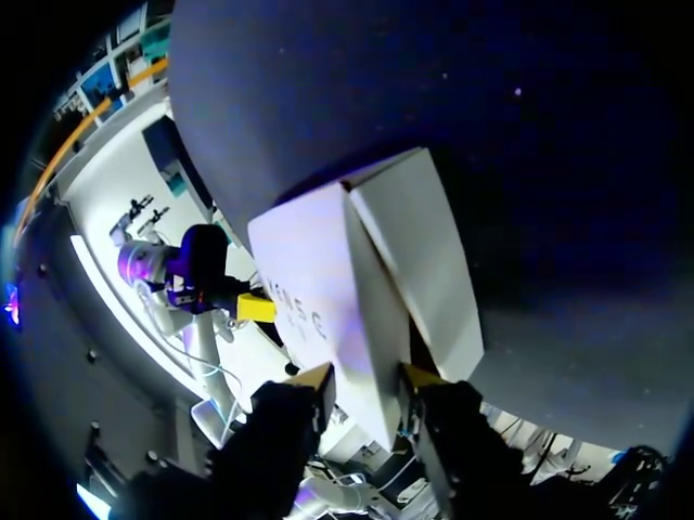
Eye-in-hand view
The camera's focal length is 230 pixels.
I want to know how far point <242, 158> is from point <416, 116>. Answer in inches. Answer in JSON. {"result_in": 9}
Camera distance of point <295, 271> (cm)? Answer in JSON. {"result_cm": 13}
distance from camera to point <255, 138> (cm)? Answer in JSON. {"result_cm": 16}
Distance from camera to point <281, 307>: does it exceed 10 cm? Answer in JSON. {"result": true}
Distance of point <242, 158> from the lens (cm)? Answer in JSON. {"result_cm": 21}
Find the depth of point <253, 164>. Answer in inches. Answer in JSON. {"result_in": 8}
